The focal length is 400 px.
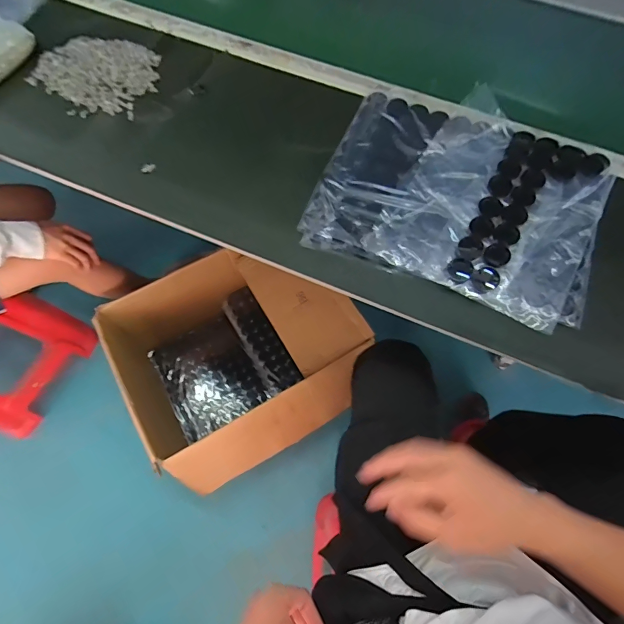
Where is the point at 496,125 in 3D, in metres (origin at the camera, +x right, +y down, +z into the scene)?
(0.257, -0.259, 0.551)

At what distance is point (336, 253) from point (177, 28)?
492 millimetres

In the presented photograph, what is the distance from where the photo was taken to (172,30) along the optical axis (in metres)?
0.676

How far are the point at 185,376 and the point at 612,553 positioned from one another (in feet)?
3.405

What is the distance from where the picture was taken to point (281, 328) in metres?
0.946

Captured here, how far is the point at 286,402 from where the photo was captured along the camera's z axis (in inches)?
36.05

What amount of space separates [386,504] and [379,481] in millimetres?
21

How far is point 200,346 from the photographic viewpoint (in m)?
1.183

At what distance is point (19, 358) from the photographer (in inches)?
57.31

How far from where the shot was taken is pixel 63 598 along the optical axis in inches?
41.01

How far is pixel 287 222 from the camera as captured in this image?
0.521m

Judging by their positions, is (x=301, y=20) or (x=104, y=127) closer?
(x=104, y=127)

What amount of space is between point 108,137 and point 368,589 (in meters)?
0.706

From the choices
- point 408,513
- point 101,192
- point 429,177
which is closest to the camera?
point 408,513

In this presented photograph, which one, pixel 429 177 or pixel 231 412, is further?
pixel 231 412

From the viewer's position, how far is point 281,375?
1052 mm

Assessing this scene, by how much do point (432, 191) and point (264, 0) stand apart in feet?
4.316

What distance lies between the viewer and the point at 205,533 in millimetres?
1106

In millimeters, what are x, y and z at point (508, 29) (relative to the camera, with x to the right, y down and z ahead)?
(484, -695, 983)

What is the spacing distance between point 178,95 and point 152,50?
4.13 inches

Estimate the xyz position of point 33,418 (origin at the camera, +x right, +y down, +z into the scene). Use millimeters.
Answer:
(-755, 292, 1098)

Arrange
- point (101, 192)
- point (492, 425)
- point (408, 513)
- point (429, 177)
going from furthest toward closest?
point (492, 425), point (101, 192), point (429, 177), point (408, 513)

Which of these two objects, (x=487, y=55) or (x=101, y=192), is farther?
(x=487, y=55)
